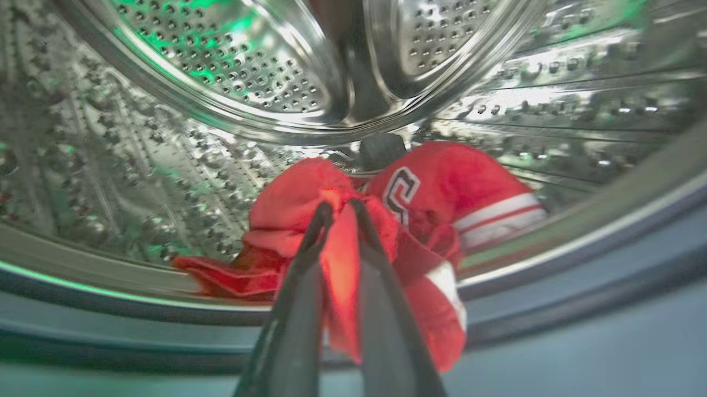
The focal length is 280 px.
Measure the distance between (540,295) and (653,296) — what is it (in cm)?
4.3

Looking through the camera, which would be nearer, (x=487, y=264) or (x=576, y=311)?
(x=576, y=311)

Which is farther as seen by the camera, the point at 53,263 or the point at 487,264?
the point at 487,264

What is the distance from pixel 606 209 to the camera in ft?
0.471

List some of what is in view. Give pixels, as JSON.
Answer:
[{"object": "red clothes", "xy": [452, 181]}]

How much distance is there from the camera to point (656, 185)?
13.1cm

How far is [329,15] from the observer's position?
322 millimetres

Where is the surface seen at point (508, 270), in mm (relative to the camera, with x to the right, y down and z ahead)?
(85, 40, 155)

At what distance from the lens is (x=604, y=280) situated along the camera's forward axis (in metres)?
0.128

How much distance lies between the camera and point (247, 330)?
0.491 feet

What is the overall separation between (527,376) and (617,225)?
0.276 ft

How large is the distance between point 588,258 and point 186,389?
7.68 inches

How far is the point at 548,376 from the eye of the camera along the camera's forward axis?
122 mm

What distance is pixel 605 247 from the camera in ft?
0.440

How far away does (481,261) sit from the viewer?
0.166 m

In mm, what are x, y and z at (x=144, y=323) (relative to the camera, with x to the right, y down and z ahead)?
(-97, 58, 126)

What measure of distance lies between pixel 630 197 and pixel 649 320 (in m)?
0.059
